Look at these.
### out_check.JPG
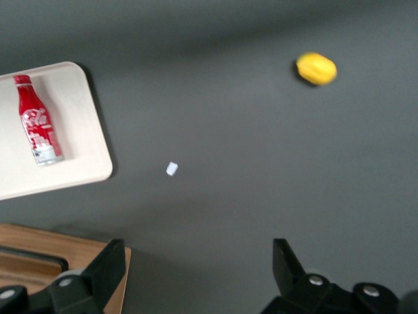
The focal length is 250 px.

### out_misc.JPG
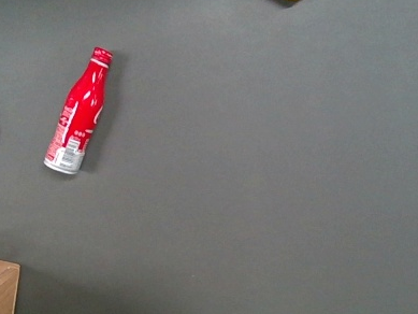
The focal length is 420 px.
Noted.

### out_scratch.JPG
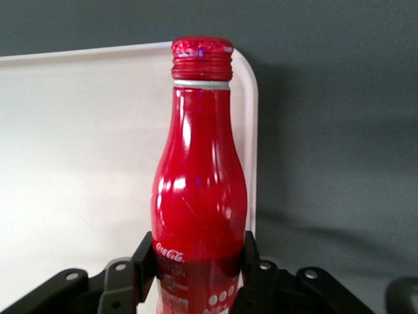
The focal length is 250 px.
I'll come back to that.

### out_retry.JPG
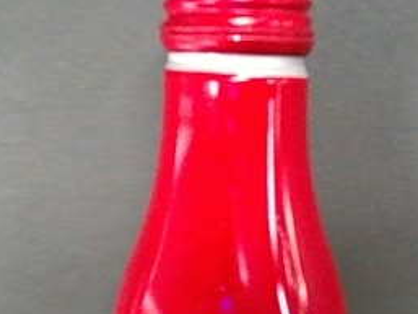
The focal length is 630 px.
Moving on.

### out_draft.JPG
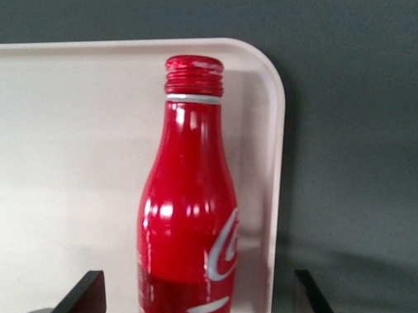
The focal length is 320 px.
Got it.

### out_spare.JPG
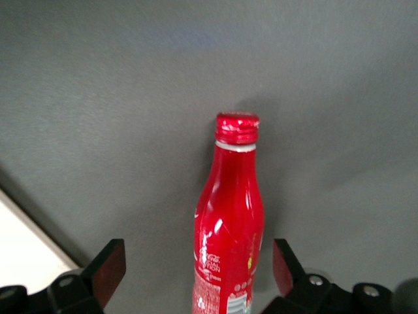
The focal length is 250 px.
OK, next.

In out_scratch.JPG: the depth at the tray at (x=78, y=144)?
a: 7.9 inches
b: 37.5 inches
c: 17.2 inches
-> a: 7.9 inches
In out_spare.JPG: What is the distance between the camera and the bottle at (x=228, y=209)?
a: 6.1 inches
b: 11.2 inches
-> a: 6.1 inches
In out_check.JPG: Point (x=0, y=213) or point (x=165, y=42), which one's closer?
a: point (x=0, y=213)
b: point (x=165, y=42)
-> b: point (x=165, y=42)
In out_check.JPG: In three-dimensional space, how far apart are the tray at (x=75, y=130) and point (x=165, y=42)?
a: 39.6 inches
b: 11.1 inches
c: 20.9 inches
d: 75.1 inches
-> b: 11.1 inches
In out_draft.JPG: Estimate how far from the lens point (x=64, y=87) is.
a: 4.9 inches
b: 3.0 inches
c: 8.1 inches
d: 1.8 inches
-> c: 8.1 inches
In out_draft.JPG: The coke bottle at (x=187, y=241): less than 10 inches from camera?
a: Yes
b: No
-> a: Yes
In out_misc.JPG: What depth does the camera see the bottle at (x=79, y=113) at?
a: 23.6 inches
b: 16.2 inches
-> a: 23.6 inches
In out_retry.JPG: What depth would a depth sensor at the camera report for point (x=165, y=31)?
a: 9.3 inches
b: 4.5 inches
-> b: 4.5 inches
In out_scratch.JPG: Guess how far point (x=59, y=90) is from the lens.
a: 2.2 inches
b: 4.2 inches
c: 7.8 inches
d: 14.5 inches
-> c: 7.8 inches
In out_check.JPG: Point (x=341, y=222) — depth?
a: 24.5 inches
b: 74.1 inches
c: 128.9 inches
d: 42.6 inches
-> a: 24.5 inches
